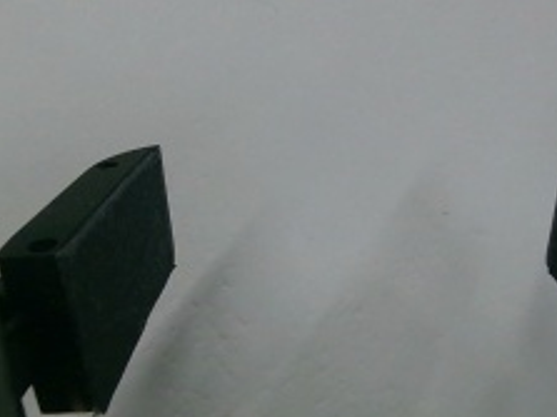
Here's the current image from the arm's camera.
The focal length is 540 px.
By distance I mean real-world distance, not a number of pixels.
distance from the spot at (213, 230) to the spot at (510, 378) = 7.3 centimetres
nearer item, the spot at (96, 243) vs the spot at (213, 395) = The spot at (96, 243)
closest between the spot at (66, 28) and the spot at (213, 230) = The spot at (213, 230)
